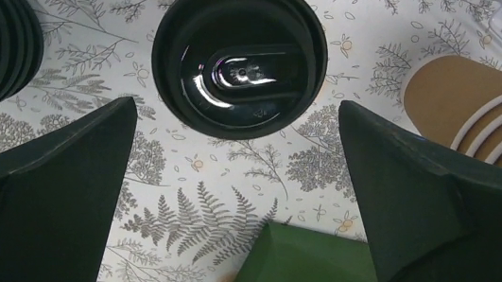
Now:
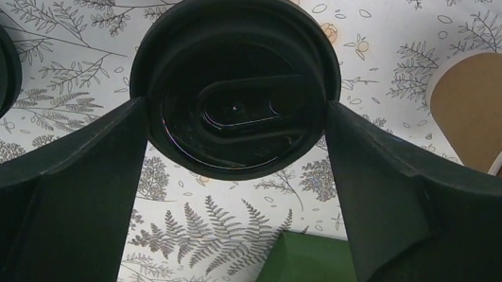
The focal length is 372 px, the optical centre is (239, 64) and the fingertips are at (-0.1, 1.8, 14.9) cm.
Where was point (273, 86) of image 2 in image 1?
[274, 55]
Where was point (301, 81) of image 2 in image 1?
[297, 52]
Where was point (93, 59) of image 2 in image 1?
[107, 43]
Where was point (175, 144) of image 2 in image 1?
[188, 101]
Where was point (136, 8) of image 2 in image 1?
out of view
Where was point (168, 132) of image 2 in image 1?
[184, 88]
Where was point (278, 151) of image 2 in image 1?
[274, 113]
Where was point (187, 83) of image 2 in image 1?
[204, 46]
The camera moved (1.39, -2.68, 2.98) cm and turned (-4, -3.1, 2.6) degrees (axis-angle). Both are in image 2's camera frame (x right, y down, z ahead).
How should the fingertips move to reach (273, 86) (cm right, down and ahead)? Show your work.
Same point in image 1: (274, 55)
Lens distortion: small
With the camera's turn undone = (274, 55) rotated by (4, 3.1, -2.6) degrees = (294, 27)
Parallax in y = 27 − 86 = -59 px
Pixels from centre = 27 − 64 = -37 px
Depth = (focal length × move down − pixels from centre × move ahead) / parallax = (372 × (-2.68) − (-37) × 2.98) / (-59) = (-996.96 − (-110.26)) / (-59) = -886.7 / (-59) = 15.0 cm
Right of the camera = (x − centre x) × depth / focal length = (273 − 239) × 15.0 / 372 = 1.4 cm
Down from the camera = (y − centre y) × depth / focal length = (86 − 64) × 15.0 / 372 = 0.9 cm
From the fingertips = (right, down, depth) − fingertips = (1.4, 0.9, 15.0) − (-0.1, 1.8, 14.9) = (1.5, -0.9, 0.1) cm
If I closed now, would that point be between the fingertips? maybe
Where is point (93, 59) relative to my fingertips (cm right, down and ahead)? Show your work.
Same point in image 1: (107, 43)
Lens distortion: small
With the camera's turn undone = (107, 43) rotated by (4, 3.1, -2.6) degrees = (127, 23)
Parallax in y = 23 − 59 = -36 px
Pixels from centre = 23 − 64 = -41 px
Depth = (focal length × move down − pixels from centre × move ahead) / parallax = (372 × (-2.68) − (-41) × 2.98) / (-36) = (-996.96 − (-122.18)) / (-36) = -874.78 / (-36) = 24.3 cm
Right of the camera = (x − centre x) × depth / focal length = (93 − 239) × 24.3 / 372 = -9.5 cm
Down from the camera = (y − centre y) × depth / focal length = (59 − 64) × 24.3 / 372 = -0.3 cm
From the fingertips = (right, down, depth) − fingertips = (-9.5, -0.3, 24.3) − (-0.1, 1.8, 14.9) = (-9.4, -2.1, 9.4) cm
If I closed now, would that point be between the fingertips? no
